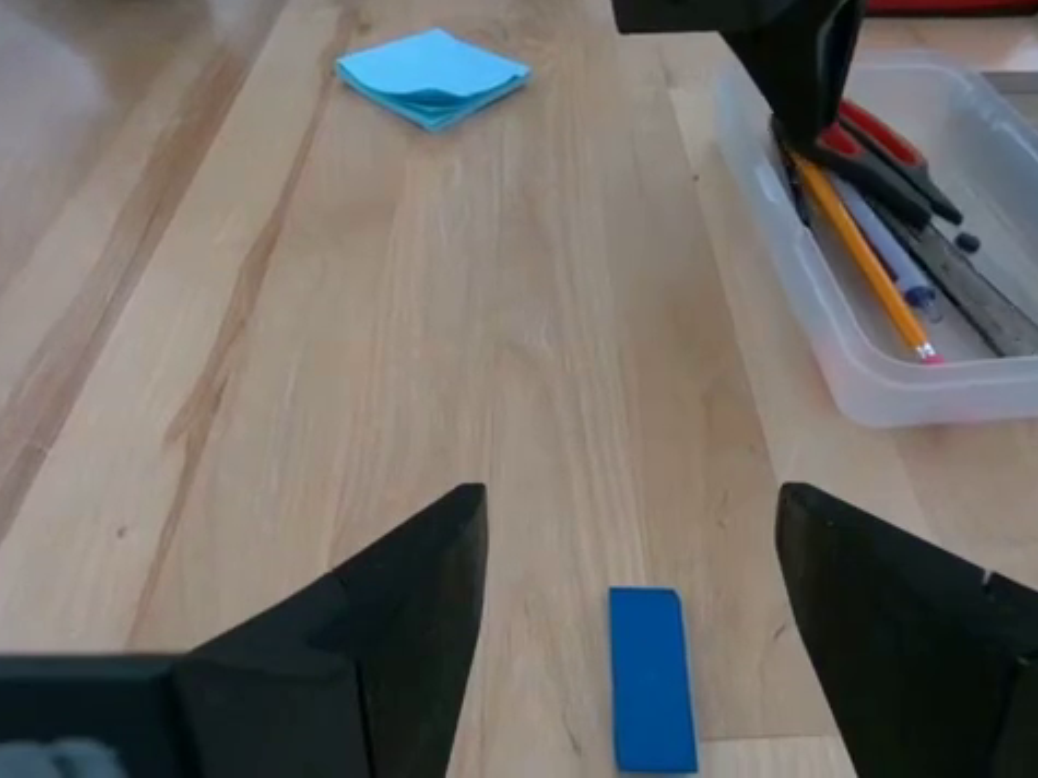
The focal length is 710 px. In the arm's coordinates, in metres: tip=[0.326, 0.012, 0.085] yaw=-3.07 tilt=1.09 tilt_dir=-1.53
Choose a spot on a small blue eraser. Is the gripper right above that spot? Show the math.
Small blue eraser: at (652, 674)
Where the gripper would land: (586, 715)
Error right in the picture: about 0.017 m
Error up in the picture: about 0.010 m
Picture right, in the arm's axes = (cos(yaw), sin(yaw)) = (cos(-3.07), sin(-3.07)) = (-0.997, -0.072)
Picture up, in the arm's axes = (-sin(yaw), cos(yaw)) = (0.072, -0.997)
Move = error right * picture right + error up * picture up = 0.017 * (-0.997, -0.072) + 0.010 * (0.072, -0.997) = (-0.016, -0.011) m
Goal = tip + move = (0.326, 0.012) + (-0.016, -0.011) = (0.310, 0.001) m
Distance to move = sqrt((-0.016)^2 + (-0.011)^2) = 0.019 m
Lined up (within 0.02 m)? 0.019 < 0.02, so yes
